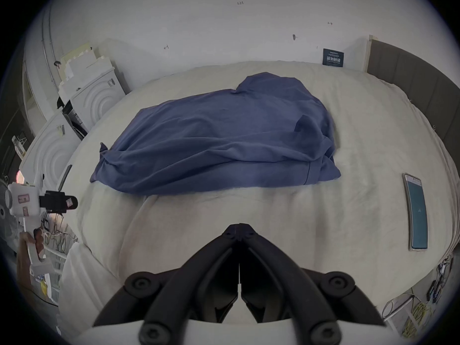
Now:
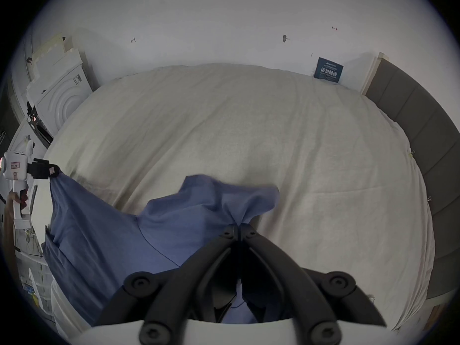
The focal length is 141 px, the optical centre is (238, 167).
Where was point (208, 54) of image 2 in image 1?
[235, 54]
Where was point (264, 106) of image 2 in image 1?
[293, 75]
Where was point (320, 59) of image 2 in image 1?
[324, 50]
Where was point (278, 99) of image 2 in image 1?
[301, 73]
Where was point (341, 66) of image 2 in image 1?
[342, 53]
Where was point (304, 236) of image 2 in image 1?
[344, 122]
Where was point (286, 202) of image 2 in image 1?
[326, 108]
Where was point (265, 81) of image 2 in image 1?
[287, 66]
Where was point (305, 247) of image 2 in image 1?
[348, 128]
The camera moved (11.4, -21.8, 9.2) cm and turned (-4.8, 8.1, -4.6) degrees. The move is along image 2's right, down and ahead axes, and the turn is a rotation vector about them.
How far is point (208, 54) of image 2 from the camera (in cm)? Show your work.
Same point in image 1: (235, 54)
Lens distortion: too large to triangulate
Depth by eye ≈ 64.9 cm
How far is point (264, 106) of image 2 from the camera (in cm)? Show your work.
Same point in image 1: (293, 75)
Lens distortion: too large to triangulate
Depth by eye ≈ 37.0 cm
